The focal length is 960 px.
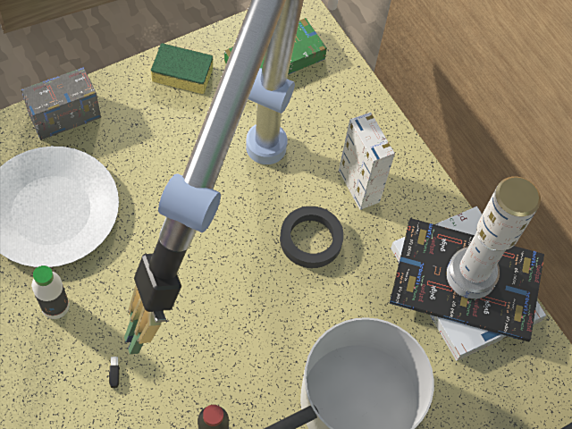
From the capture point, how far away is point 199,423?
57.03 inches

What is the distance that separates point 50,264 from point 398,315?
1.961 ft

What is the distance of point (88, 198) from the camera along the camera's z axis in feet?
5.59

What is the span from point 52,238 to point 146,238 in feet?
0.53

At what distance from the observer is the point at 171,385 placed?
1559mm

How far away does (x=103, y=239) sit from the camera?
1.65 metres

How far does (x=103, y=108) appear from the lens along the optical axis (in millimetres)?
1798

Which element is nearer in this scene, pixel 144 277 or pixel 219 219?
pixel 144 277

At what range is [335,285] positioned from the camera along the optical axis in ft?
5.45

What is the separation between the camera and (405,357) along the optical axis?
156.5 cm

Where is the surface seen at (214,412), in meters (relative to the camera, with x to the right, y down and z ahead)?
(-0.107, 0.295, 1.428)

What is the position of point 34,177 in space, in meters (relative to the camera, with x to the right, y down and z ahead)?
(-0.451, -0.066, 1.714)

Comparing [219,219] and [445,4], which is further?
[445,4]

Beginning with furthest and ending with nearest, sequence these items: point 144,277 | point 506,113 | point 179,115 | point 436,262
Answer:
1. point 506,113
2. point 179,115
3. point 436,262
4. point 144,277

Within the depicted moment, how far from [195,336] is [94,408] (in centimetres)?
20.1

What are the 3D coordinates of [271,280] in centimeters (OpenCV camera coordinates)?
(-2.6, 11.4, 165.7)

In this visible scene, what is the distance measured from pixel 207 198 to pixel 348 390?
0.51 metres

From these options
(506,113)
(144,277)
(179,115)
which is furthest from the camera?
(506,113)

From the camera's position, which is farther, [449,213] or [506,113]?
[506,113]

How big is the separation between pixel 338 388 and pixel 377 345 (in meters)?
0.10

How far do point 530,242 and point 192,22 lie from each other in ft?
3.92

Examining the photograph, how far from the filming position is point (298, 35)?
186.0 centimetres

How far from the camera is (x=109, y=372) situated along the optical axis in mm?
1549
